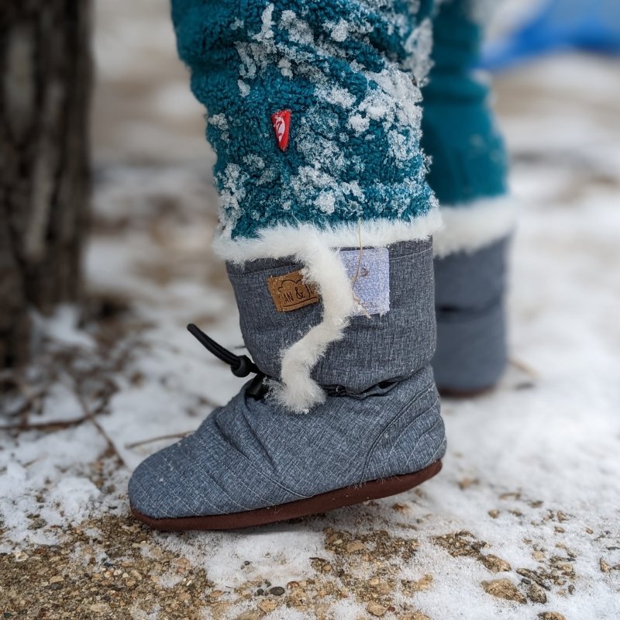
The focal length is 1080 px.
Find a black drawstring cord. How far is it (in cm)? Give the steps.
Pixel: (232, 362)
Edges: (189, 324), (266, 390)
Apparent size = √((266 − 189)² + (390 − 324)²) = 101 px
True size ≈ 4.9 cm
Distance from the camera = focal length × true size ÷ apparent size = 1080 × 4.9 ÷ 101 = 52.4 cm
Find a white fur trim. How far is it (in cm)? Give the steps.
Pixel: (328, 237)
Edges: (215, 249), (439, 223)
Apparent size = √((439 − 215)² + (249 − 223)²) = 226 px
True size ≈ 9.9 cm
Distance from the camera = focal length × true size ÷ apparent size = 1080 × 9.9 ÷ 226 = 47.3 cm
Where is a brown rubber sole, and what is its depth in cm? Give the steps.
Pixel: (298, 504)
Edges: (138, 518), (440, 470)
Apparent size = √((440 − 138)² + (518 − 470)²) = 306 px
True size ≈ 13.9 cm
Distance from the camera = focal length × true size ÷ apparent size = 1080 × 13.9 ÷ 306 = 49.1 cm
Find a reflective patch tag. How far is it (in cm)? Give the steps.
Pixel: (369, 278)
Edges: (363, 248), (377, 314)
Apparent size = √((377 − 363)² + (314 − 248)²) = 67 px
True size ≈ 3.0 cm
Distance from the camera = focal length × true size ÷ apparent size = 1080 × 3.0 ÷ 67 = 48.4 cm
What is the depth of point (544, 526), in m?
0.511
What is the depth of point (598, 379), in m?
0.684
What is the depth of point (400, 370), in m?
0.491
